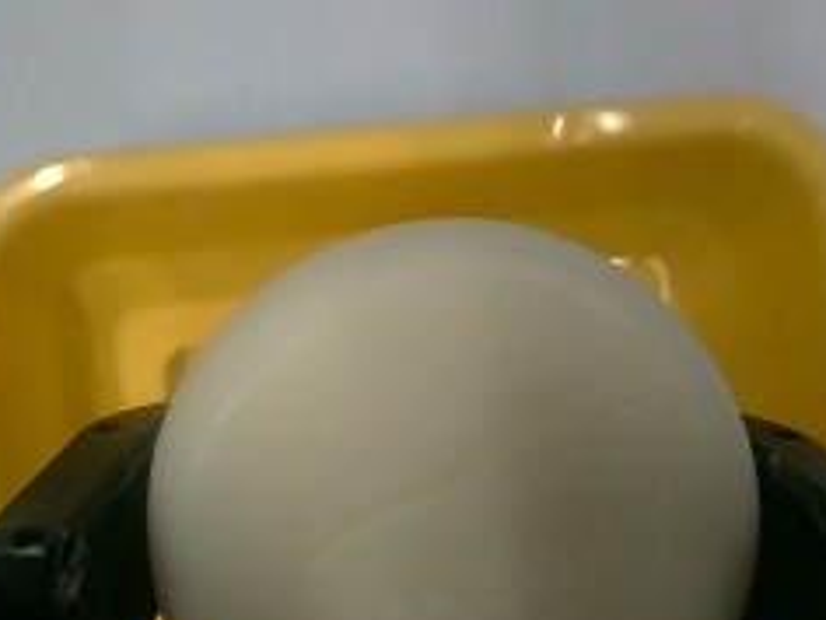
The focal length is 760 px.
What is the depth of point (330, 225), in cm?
11.6
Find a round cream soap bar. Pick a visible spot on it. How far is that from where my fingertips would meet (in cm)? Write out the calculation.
Where the fingertips would meet: pixel (415, 464), depth ≈ 11.2 cm
Round cream soap bar: pixel (456, 499), depth ≈ 6.5 cm
Ahead = object depth - fingertip depth = 6.5 - 11.2 = -4.7 cm
Right of the fingertips ≈ 0.0 cm
Down from the fingertips ≈ 0.0 cm
Straight-line distance = sqrt(ahead^2 + right^2 + down^2) = sqrt((-4.7)^2 + 0.0^2 + 0.0^2) = 4.7 cm
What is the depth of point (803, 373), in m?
0.113
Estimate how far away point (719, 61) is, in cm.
14.2
